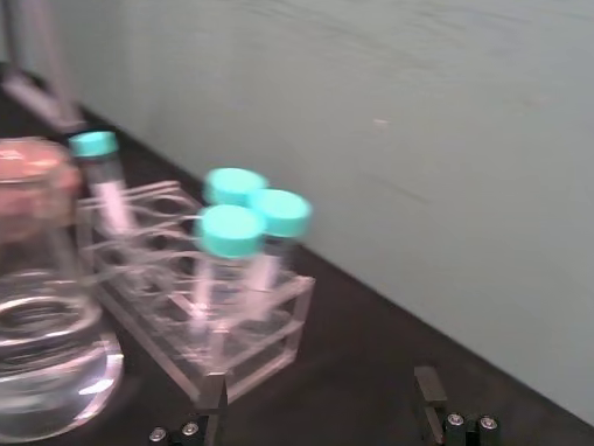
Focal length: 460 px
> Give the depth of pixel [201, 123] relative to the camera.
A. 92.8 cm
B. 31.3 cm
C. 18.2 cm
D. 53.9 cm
A
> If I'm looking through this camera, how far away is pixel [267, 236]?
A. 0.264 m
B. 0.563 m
A
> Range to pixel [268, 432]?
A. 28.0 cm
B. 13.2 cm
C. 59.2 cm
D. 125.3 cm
A
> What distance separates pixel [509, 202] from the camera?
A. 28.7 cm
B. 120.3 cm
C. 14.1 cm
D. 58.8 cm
D
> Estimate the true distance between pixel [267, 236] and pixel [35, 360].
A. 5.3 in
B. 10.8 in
A
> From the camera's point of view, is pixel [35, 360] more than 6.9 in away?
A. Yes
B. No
A
